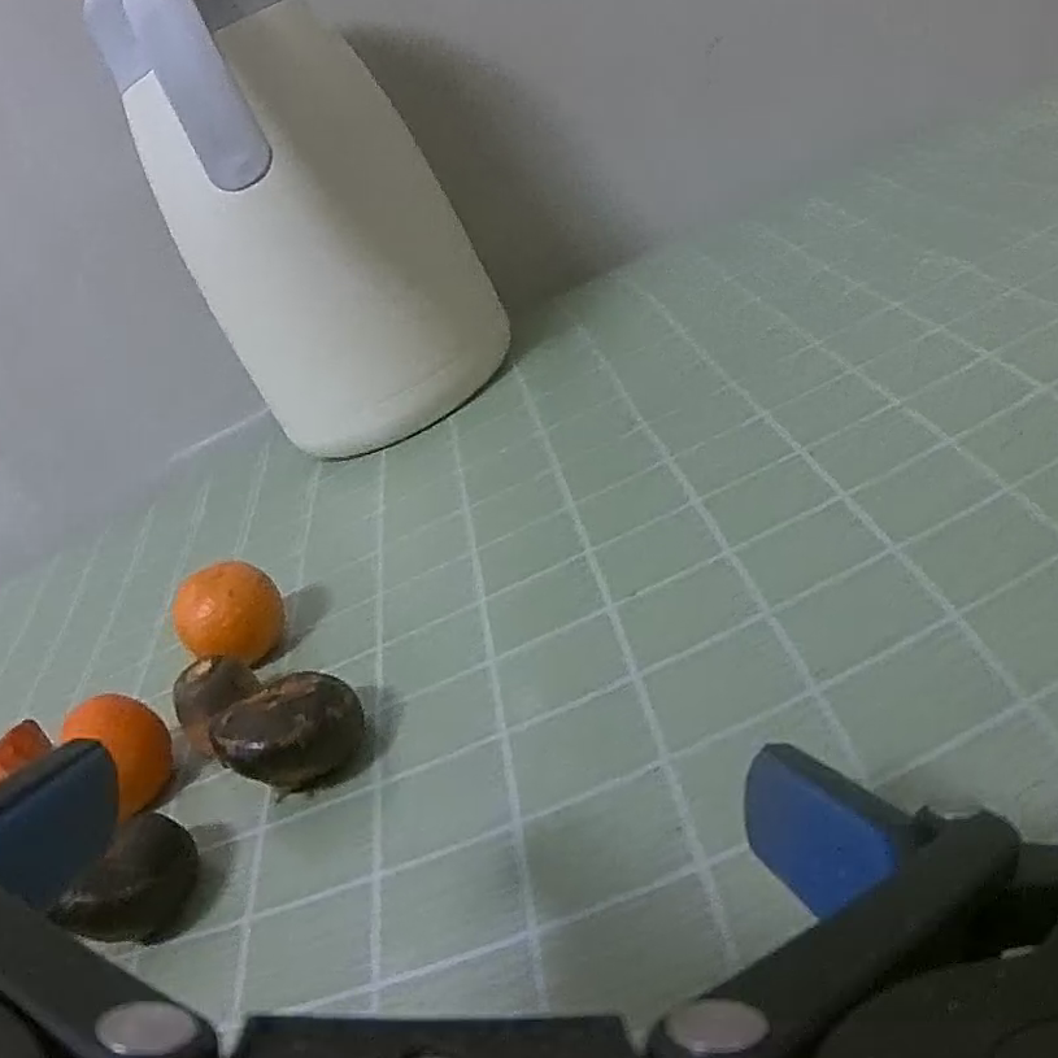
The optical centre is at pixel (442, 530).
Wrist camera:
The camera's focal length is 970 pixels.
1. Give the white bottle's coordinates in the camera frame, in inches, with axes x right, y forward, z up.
(-1.9, 15.9, 4.8)
